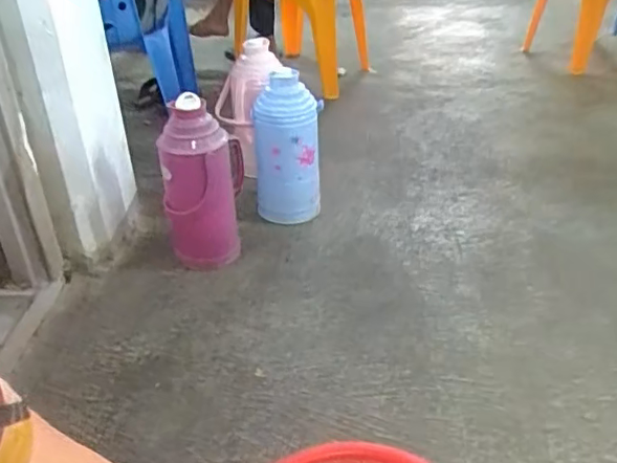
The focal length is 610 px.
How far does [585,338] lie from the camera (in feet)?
3.837

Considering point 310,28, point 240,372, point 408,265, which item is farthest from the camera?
point 310,28

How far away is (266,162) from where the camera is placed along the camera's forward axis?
153.1cm

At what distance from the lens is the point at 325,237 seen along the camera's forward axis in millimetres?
1471

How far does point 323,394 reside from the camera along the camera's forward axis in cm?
107.6

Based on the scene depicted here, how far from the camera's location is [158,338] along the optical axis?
1207 millimetres

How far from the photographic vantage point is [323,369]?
112.1cm

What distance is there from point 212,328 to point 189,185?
12.41 inches

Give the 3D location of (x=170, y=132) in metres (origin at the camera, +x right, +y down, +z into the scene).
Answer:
(-0.292, -0.209, 1.286)

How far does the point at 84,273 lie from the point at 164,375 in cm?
39.4

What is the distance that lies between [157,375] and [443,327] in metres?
0.562

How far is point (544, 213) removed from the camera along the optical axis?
5.083ft

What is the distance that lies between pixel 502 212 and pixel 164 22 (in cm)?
107.2

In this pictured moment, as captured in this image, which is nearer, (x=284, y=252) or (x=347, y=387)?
(x=347, y=387)

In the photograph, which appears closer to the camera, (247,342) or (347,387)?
(347,387)

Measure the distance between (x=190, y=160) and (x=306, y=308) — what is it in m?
0.405

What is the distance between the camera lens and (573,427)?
0.997 meters

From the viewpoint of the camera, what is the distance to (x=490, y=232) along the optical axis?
1497 mm

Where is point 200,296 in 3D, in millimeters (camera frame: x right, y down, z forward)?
(-234, 142, 1322)

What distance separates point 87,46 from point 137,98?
1.052 m

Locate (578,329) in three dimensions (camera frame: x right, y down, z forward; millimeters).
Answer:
(530, 192, 1195)

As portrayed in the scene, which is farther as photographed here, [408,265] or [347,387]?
[408,265]

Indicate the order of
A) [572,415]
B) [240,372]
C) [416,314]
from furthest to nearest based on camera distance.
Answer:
[416,314] → [240,372] → [572,415]
